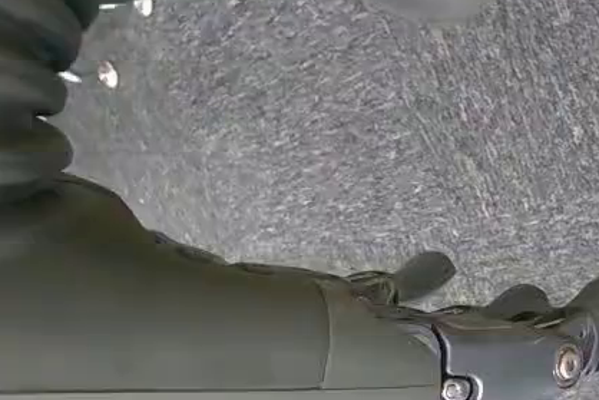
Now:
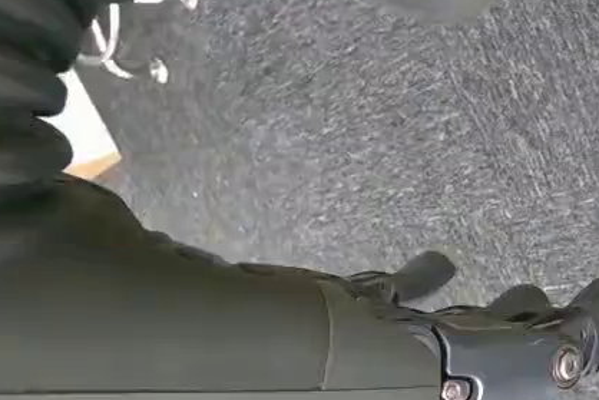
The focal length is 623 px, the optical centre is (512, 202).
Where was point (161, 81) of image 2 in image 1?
[110, 85]
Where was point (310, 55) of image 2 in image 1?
[265, 68]
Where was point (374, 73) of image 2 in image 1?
[328, 90]
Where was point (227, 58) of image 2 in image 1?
[180, 66]
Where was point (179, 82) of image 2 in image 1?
[130, 87]
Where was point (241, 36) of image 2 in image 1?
[195, 45]
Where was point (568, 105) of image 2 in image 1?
[515, 130]
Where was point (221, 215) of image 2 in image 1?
[168, 223]
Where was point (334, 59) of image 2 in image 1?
[289, 74]
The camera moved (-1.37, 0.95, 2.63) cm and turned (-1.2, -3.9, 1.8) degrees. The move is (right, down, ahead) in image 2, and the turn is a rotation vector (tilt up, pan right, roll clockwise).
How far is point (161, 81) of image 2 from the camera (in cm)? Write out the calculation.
In image 1: (110, 85)
Lens distortion: small
Corrected for the turn = (110, 85) rotated by (1.2, 3.9, -1.8) degrees = (163, 88)
Shift in y = 88 - 81 = 7 px, too small to triangulate
Depth: about 119.3 cm
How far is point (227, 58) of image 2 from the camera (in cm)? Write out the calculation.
In image 1: (180, 66)
Lens distortion: small
Corrected for the turn = (180, 66) rotated by (1.2, 3.9, -1.8) degrees = (227, 67)
Shift in y = 67 - 58 = 9 px, too small to triangulate
Depth: about 105.0 cm
